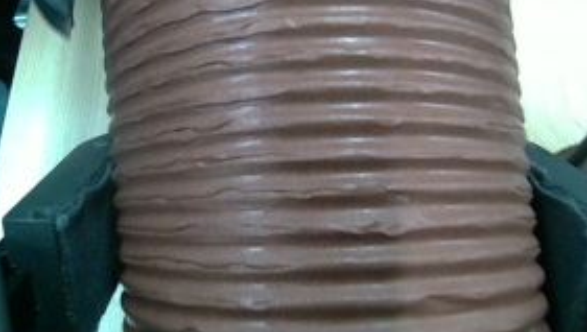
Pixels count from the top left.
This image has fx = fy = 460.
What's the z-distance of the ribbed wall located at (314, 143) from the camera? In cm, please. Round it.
6 cm

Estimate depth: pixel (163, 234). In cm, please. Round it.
6 cm

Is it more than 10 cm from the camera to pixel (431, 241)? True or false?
False

